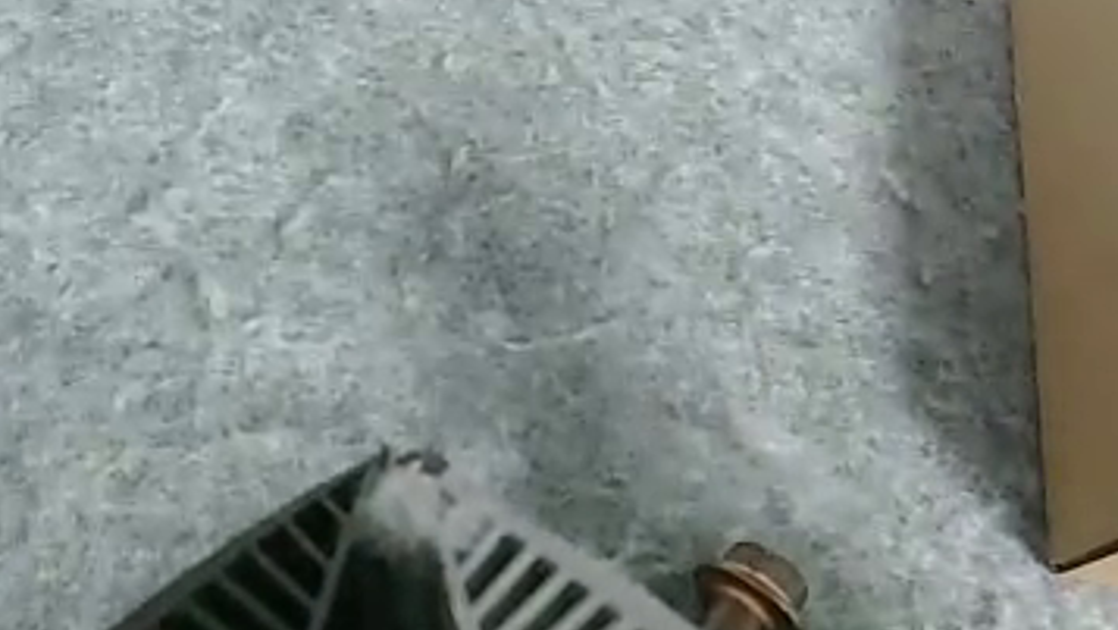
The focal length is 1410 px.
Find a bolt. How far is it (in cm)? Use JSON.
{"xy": [753, 590], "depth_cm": 23.0}
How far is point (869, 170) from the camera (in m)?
0.295
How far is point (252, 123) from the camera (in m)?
0.262
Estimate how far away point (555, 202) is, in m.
0.271
